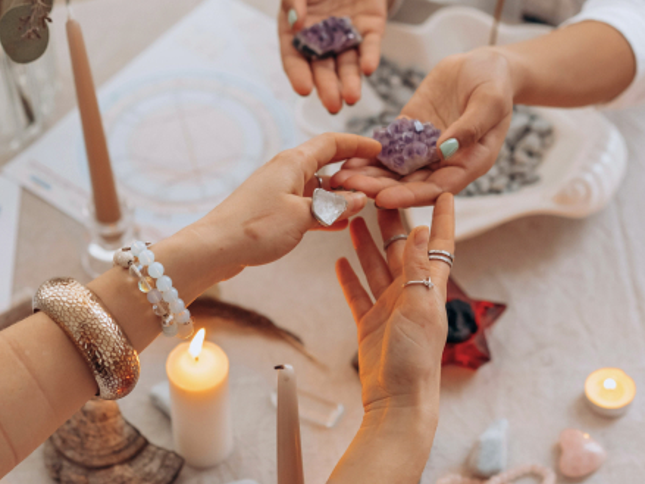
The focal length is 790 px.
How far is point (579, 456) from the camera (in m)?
0.885
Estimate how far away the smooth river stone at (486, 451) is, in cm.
88.1
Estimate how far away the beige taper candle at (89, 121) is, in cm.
93.8
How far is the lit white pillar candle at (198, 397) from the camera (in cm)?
83.9
